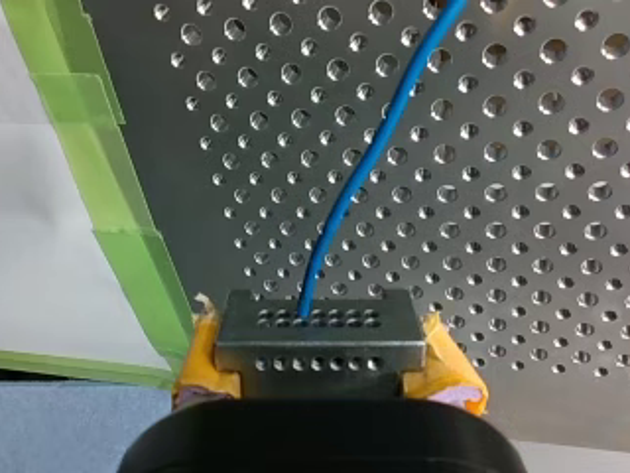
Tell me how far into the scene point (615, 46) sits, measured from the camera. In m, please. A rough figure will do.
0.21
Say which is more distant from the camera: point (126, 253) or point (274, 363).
point (126, 253)
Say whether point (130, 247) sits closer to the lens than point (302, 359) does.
no
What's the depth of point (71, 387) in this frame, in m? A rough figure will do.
0.47
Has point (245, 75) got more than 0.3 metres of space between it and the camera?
no
